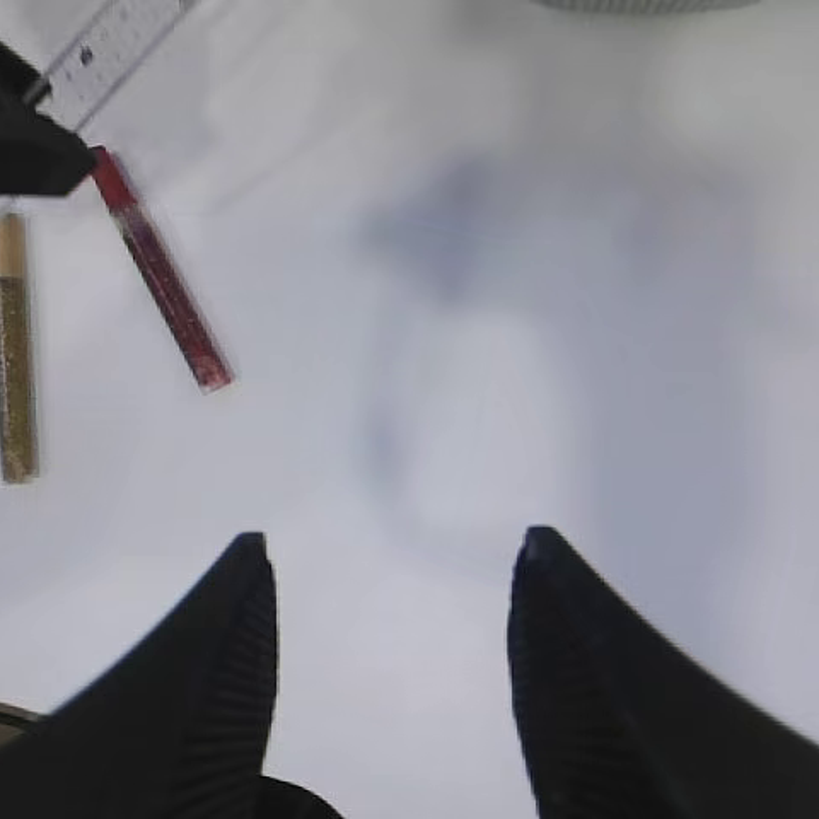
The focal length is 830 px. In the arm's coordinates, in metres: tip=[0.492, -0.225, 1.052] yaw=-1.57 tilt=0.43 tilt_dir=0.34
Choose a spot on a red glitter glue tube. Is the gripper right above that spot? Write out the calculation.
Red glitter glue tube: at (178, 307)
Spot straight below the gripper: (463, 421)
Error right in the image: about -0.132 m
Error up in the image: about 0.053 m
Image right, in the arm's axes = (cos(yaw), sin(yaw)) = (cos(-1.57), sin(-1.57)) = (0.001, -1.000)
Image up, in the arm's axes = (-sin(yaw), cos(yaw)) = (1.000, 0.001)
Move = error right * image right + error up * image up = -0.132 * (0.001, -1.000) + 0.053 * (1.000, 0.001) = (0.053, 0.132) m
New position = tip + move = (0.492, -0.225) + (0.053, 0.132) = (0.545, -0.093) m
Length of the move = sqrt(0.053^2 + 0.132^2) = 0.142 m
Lined up (within 0.02 m)? 0.142 >= 0.02, so no
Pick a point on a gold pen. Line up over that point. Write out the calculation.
Gold pen: at (11, 260)
Spot straight below the gripper: (463, 421)
Error right in the image: about -0.216 m
Error up in the image: about 0.076 m
Image right, in the arm's axes = (cos(yaw), sin(yaw)) = (cos(-1.57), sin(-1.57)) = (0.001, -1.000)
Image up, in the arm's axes = (-sin(yaw), cos(yaw)) = (1.000, 0.001)
Move = error right * image right + error up * image up = -0.216 * (0.001, -1.000) + 0.076 * (1.000, 0.001) = (0.076, 0.216) m
New position = tip + move = (0.492, -0.225) + (0.076, 0.216) = (0.568, -0.009) m
Length of the move = sqrt(0.076^2 + 0.216^2) = 0.229 m
Lined up already (within 0.02 m)? 0.229 >= 0.02, so no
